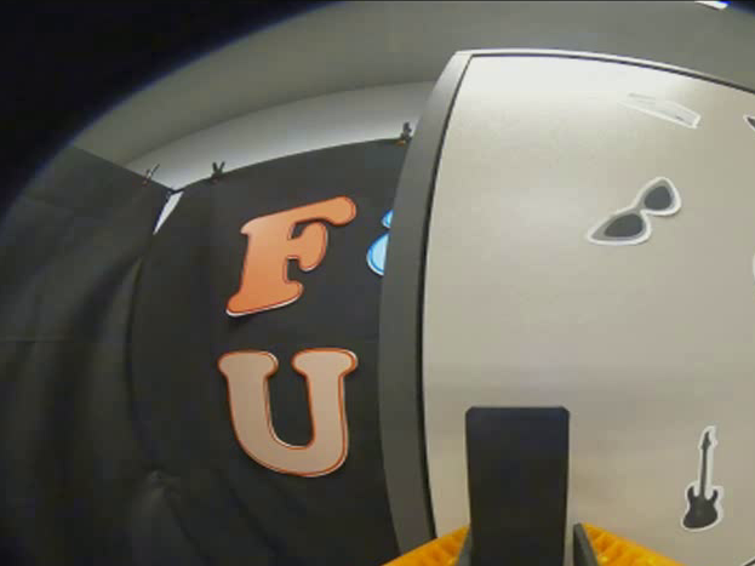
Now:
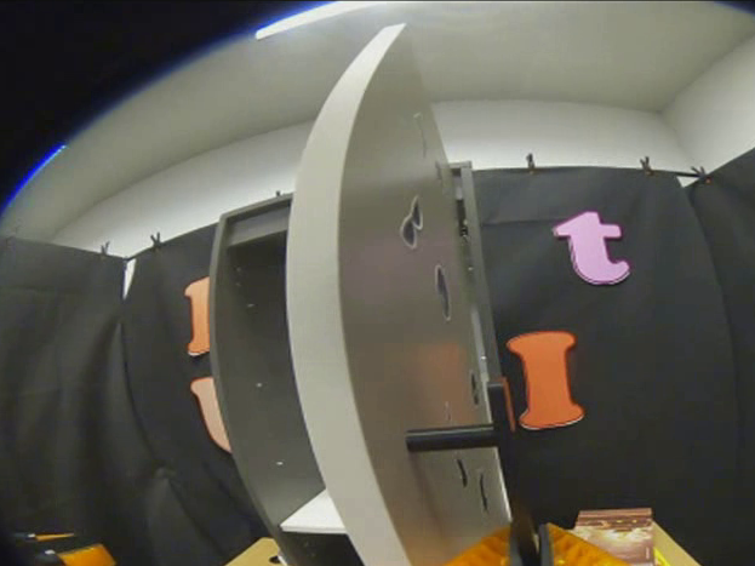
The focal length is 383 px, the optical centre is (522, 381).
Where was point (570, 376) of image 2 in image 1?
hidden
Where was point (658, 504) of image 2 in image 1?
hidden
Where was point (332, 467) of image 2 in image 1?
moved
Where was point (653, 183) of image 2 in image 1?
out of view
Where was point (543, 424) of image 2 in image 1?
hidden
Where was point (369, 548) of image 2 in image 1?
moved
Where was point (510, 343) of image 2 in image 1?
hidden
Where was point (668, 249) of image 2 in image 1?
out of view
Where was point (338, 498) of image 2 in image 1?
moved
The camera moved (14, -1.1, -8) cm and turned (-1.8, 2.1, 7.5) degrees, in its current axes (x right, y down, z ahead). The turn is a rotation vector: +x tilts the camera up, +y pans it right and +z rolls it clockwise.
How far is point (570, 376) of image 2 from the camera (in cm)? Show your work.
Same point in image 1: hidden, so can't triangulate
Depth ≈ 92.5 cm
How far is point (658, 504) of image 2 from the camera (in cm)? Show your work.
Same point in image 1: hidden, so can't triangulate
Depth ≈ 94.6 cm
